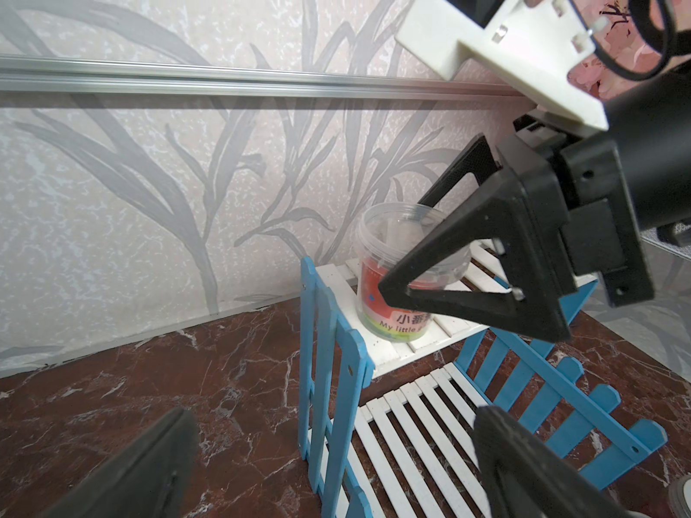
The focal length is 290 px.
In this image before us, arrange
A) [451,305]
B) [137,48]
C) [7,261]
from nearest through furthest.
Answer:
[451,305] < [137,48] < [7,261]

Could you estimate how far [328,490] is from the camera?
286 millimetres

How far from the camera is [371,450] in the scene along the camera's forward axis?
15.20 inches

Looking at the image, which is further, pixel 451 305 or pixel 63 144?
pixel 63 144

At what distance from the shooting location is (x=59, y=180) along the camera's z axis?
370 millimetres

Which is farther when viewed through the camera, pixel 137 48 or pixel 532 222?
pixel 137 48

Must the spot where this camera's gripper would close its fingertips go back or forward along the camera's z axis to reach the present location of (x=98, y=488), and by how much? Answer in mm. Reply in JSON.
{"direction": "back", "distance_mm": 35}

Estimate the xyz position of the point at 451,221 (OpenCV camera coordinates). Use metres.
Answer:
(0.044, -0.015, 0.123)

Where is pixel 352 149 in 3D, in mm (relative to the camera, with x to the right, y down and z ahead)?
(12, -199, 564)

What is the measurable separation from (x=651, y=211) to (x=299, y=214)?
1.676ft

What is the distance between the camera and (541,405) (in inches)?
15.25

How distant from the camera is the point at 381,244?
166 mm

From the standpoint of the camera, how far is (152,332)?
1.719ft

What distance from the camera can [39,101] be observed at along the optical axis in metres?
0.326

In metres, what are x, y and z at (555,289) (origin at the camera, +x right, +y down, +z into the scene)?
(0.079, 0.011, 0.112)

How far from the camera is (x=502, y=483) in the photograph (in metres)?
0.084

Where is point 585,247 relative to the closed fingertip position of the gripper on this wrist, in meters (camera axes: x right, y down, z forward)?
(0.091, -0.054, 0.013)

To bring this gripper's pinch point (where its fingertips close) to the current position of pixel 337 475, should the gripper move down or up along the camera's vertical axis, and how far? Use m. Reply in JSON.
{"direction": "down", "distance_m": 0.122}

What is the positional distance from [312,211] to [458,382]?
390 mm

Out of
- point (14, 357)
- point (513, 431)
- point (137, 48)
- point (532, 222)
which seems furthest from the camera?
point (14, 357)

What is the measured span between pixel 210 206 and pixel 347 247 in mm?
310

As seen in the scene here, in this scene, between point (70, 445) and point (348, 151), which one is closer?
point (70, 445)

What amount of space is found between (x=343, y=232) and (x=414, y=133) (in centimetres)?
24.8

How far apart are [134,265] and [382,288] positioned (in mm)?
485

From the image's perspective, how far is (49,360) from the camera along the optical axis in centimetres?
45.3

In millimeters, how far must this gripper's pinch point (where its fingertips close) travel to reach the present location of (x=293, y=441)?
363

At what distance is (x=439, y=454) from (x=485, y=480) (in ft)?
1.214
